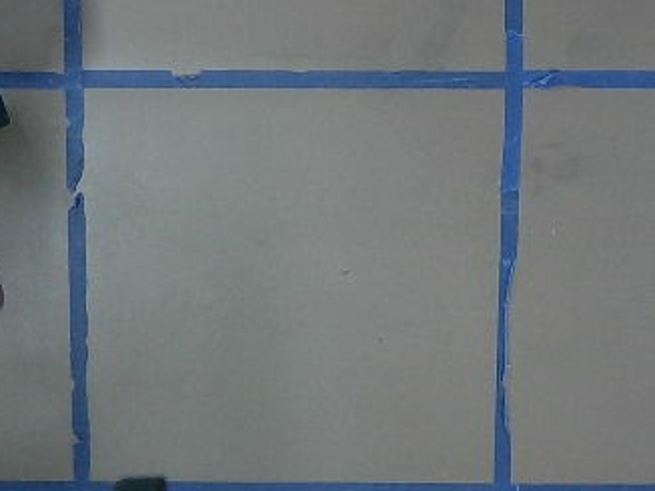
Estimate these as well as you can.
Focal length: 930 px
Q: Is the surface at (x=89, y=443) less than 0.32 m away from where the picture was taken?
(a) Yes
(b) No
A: (b) No
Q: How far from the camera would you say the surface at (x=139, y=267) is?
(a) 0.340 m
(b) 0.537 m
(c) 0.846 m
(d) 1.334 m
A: (b) 0.537 m
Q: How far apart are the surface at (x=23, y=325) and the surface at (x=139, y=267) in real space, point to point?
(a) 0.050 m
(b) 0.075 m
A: (b) 0.075 m
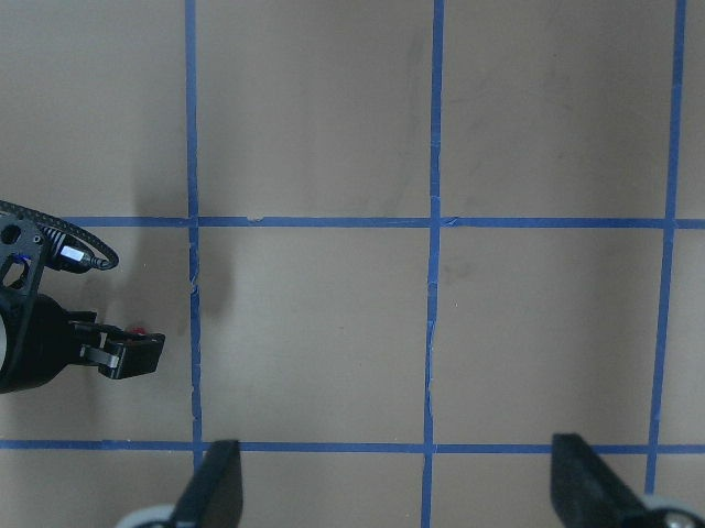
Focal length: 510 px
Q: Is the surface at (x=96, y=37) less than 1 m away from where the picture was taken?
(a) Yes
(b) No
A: (a) Yes
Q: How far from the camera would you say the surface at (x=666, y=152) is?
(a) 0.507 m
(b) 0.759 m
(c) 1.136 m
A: (a) 0.507 m
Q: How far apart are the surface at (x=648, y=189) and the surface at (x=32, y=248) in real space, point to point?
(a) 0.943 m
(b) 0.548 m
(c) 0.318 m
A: (b) 0.548 m
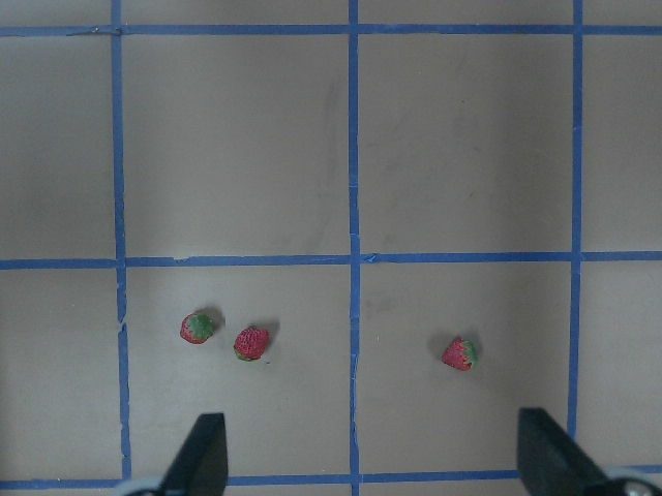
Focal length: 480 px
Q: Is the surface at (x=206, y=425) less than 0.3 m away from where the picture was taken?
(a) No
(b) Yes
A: (b) Yes
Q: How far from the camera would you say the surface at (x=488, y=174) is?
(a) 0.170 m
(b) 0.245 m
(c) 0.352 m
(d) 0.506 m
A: (d) 0.506 m
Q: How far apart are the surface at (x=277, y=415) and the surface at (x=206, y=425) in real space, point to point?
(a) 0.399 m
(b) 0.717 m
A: (a) 0.399 m
